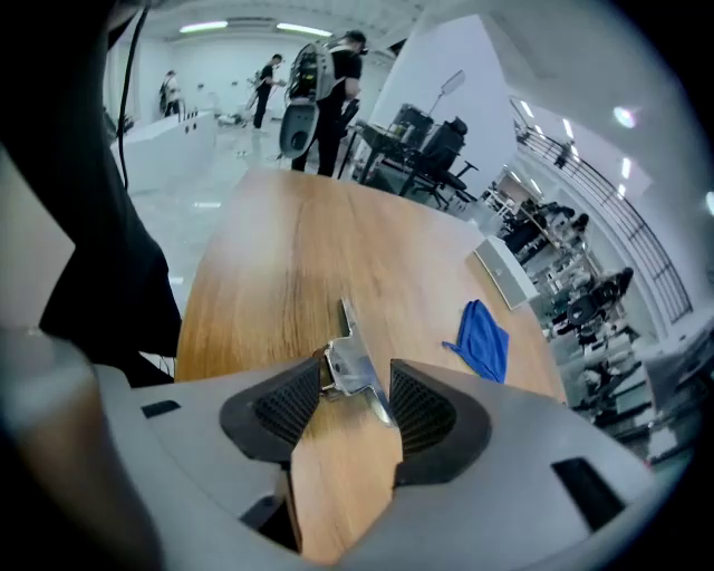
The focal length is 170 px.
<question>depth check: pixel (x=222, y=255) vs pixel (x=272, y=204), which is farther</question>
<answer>pixel (x=272, y=204)</answer>
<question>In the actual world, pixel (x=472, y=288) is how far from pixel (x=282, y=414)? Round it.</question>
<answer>around 47 centimeters</answer>
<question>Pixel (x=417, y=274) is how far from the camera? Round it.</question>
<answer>around 33 centimeters</answer>
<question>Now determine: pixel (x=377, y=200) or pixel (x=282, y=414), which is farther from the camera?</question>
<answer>pixel (x=377, y=200)</answer>
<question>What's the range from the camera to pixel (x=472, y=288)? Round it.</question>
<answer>around 39 centimeters</answer>
